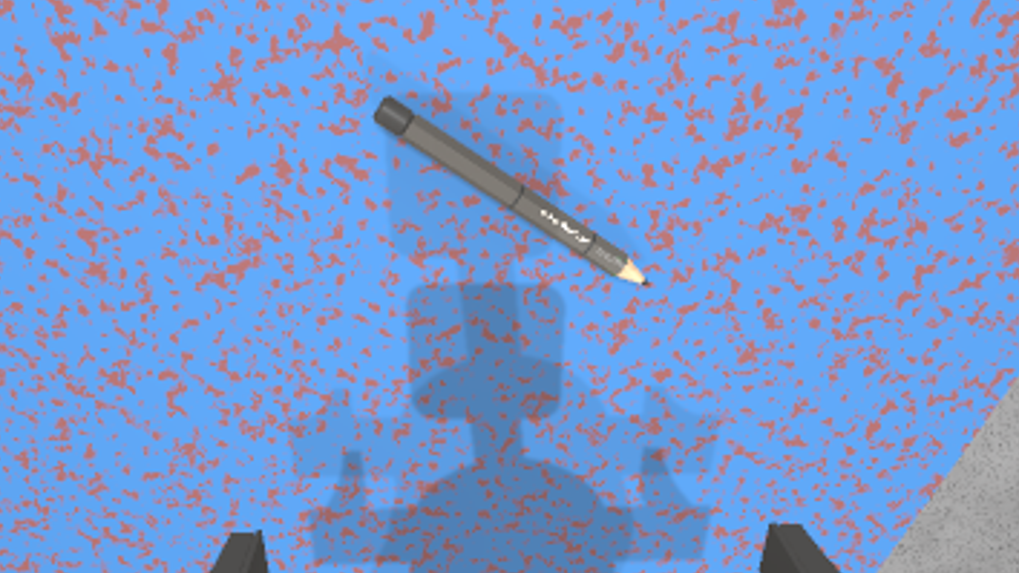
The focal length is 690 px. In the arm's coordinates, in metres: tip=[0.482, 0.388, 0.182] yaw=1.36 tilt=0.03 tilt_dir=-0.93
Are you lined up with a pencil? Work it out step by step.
Pencil: pixel (505, 188)
Where the gripper would land: (494, 315)
Offset right in the picture ≈ 0.003 m
Offset up in the picture ≈ 0.039 m
Picture right, in the arm's axes = (cos(yaw), sin(yaw)) = (cos(1.36), sin(1.36)) = (0.209, 0.978)
Picture up, in the arm's axes = (-sin(yaw), cos(yaw)) = (-0.978, 0.209)
Move = offset right × picture right + offset up × picture up = 0.003 × (0.209, 0.978) + 0.039 × (-0.978, 0.209) = (-0.038, 0.011) m
Goal = tip + move = (0.482, 0.388) + (-0.038, 0.011) = (0.444, 0.399) m
Distance to move = √((-0.038)² + 0.011²) = 0.040 m
Lined up (within 0.02 m)? 0.040 ≥ 0.02, so no
